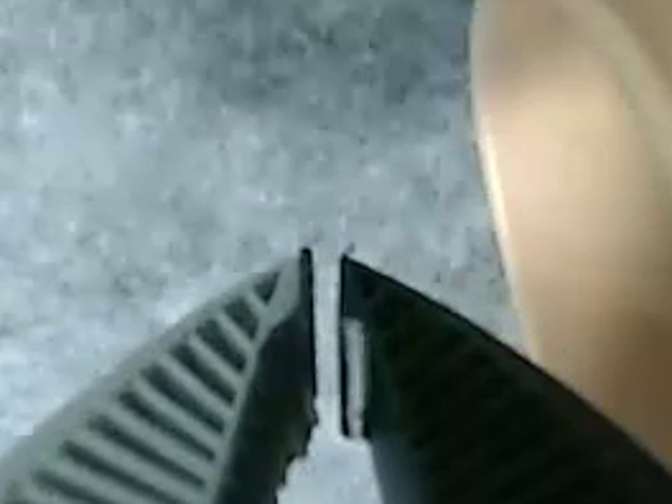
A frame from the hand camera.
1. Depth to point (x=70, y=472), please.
100 millimeters
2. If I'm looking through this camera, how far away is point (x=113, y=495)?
97 millimeters
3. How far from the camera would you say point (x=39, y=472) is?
100 millimeters
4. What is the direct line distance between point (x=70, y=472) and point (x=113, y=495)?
5 millimeters
